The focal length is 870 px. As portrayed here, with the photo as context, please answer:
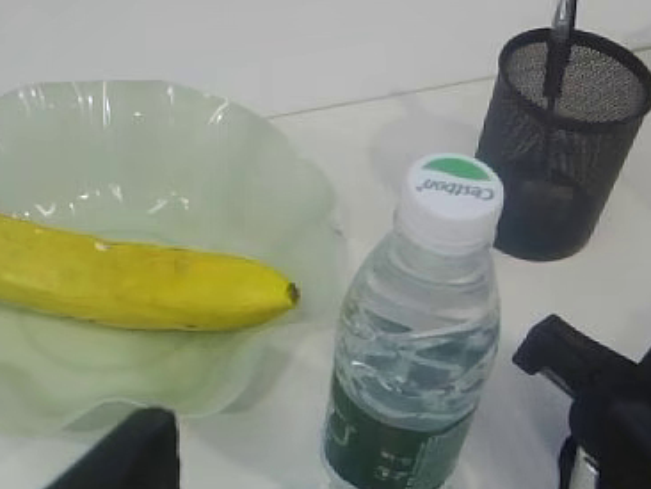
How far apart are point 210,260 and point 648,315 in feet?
0.81

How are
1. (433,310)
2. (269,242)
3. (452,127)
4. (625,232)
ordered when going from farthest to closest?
(452,127) → (625,232) → (269,242) → (433,310)

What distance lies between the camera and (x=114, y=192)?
49.1 centimetres

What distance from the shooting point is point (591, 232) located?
0.51 m

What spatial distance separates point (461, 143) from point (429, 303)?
0.982 feet

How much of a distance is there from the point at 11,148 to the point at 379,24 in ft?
0.98

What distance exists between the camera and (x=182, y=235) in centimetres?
48.2

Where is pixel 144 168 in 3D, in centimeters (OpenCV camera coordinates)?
(-10.0, -4.3, 49.3)

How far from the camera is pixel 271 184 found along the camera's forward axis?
467mm

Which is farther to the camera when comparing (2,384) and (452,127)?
(452,127)

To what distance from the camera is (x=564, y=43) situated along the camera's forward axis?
467 millimetres

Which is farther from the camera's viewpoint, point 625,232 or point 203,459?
point 625,232

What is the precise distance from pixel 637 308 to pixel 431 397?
0.22m

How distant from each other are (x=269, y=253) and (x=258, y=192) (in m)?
0.04

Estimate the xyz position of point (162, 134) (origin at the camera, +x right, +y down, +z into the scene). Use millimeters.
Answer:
(-90, -61, 491)

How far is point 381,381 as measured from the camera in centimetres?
30.9

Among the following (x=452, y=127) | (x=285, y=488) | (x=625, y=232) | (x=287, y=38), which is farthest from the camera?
(x=287, y=38)

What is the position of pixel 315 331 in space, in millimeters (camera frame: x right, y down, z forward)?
(-5, 45, 452)

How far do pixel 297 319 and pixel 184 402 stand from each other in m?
0.06

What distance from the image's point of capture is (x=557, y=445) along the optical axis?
418 millimetres

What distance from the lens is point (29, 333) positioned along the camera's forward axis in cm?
43.4

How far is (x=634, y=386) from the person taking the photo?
0.32 m

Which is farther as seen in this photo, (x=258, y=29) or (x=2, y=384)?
(x=258, y=29)
